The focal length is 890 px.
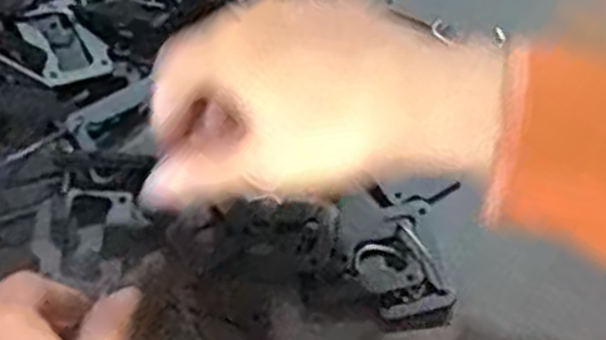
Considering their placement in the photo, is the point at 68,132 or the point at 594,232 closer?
the point at 594,232

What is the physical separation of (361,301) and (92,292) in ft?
0.373

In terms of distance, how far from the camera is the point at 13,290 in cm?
34.1

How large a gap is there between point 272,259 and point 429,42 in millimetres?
124

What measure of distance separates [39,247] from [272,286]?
9.8 centimetres

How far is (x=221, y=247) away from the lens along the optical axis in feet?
1.278

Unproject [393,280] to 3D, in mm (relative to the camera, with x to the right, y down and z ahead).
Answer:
(38, 47, 378)

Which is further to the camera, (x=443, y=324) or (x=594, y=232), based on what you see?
(x=443, y=324)

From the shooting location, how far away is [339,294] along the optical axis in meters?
0.379

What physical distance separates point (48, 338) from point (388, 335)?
0.456 ft

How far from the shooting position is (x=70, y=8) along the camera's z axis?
0.449 m

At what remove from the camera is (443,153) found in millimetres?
285

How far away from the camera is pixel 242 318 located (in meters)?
0.376

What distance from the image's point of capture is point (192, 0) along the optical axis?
44.2cm

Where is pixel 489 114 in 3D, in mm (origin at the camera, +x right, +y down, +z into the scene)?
(60, -18, 281)

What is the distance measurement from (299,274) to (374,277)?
3.2cm

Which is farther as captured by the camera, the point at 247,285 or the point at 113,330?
the point at 247,285

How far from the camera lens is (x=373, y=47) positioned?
0.305 meters

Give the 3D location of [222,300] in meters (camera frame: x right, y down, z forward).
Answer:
(-0.033, 0.054, 0.378)

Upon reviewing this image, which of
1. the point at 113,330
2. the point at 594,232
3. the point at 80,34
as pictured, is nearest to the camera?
the point at 594,232

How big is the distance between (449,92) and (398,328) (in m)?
0.123

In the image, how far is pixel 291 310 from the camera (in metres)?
0.377

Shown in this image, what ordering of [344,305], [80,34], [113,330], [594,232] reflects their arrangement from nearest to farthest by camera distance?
[594,232] < [113,330] < [344,305] < [80,34]
